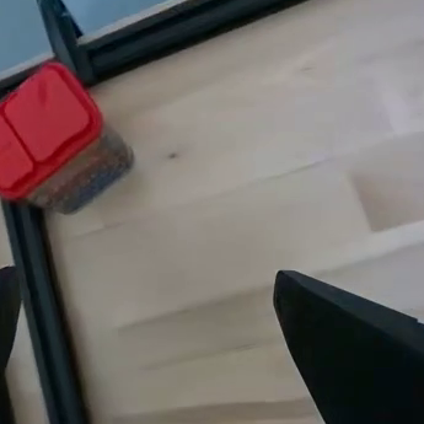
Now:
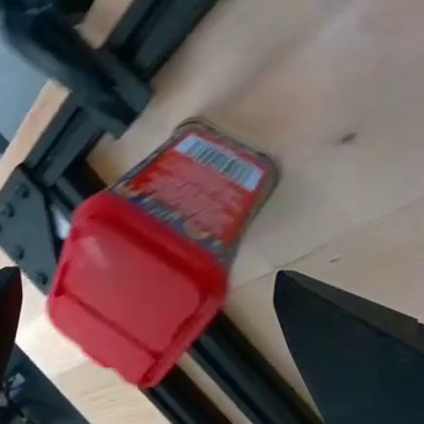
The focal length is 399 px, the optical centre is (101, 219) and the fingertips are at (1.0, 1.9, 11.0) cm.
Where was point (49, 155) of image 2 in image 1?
[6, 92]
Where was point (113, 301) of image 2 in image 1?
[31, 119]
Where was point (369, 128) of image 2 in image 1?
[193, 150]
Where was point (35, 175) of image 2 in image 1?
out of view
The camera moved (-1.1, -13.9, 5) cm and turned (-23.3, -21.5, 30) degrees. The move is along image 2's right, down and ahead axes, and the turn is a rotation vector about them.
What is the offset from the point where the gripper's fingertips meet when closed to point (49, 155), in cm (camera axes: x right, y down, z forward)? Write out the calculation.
In image 1: (6, 92)
Lens distortion: small
With the camera's turn undone = (6, 92) rotated by (23.3, 21.5, -30) degrees = (43, -64)
Parallax in y = -64 - 155 = -219 px
Pixels from centre = -64 - 219 = -283 px
Depth = (focal length * move down - pixels from centre * move ahead) / parallax = (399 * (-13.9) - (-283) * 5) / (-219) = (-5546.1 - (-1415)) / (-219) = -4131.1 / (-219) = 18.9 cm
Right of the camera = (x - centre x) * depth / focal length = (49 - 101) * 18.9 / 399 = -2.5 cm
Down from the camera = (y - centre y) * depth / focal length = (155 - 219) * 18.9 / 399 = -3.0 cm
Offset = (right, down, depth) - fingertips = (-2.5, -3.0, 18.9) - (1.0, 1.9, 11.0) = (-3.5, -4.9, 7.9) cm
Between the fingers? no
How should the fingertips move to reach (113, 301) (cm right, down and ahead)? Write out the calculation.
In image 1: (31, 119)
Lens distortion: small
With the camera's turn undone = (31, 119) rotated by (23.3, 21.5, -30) degrees = (83, -54)
Parallax in y = -54 - 301 = -355 px
Pixels from centre = -54 - 219 = -273 px
Depth = (focal length * move down - pixels from centre * move ahead) / parallax = (399 * (-13.9) - (-273) * 5) / (-355) = (-5546.1 - (-1365)) / (-355) = -4181.1 / (-355) = 11.8 cm
Right of the camera = (x - centre x) * depth / focal length = (113 - 101) * 11.8 / 399 = 0.4 cm
Down from the camera = (y - centre y) * depth / focal length = (301 - 219) * 11.8 / 399 = 2.4 cm
Offset = (right, down, depth) - fingertips = (0.4, 2.4, 11.8) - (1.0, 1.9, 11.0) = (-0.6, 0.5, 0.8) cm
Between the fingers? maybe
